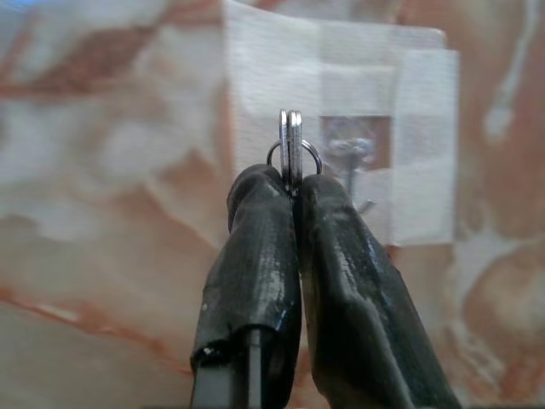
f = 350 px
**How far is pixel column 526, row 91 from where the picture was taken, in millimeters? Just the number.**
161

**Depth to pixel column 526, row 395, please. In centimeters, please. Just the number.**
20.2

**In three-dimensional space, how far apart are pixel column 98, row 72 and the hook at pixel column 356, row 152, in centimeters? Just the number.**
9.8

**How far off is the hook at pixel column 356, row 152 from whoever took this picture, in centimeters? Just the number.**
13.8

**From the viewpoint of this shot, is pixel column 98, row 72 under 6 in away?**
yes

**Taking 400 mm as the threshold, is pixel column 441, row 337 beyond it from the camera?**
no

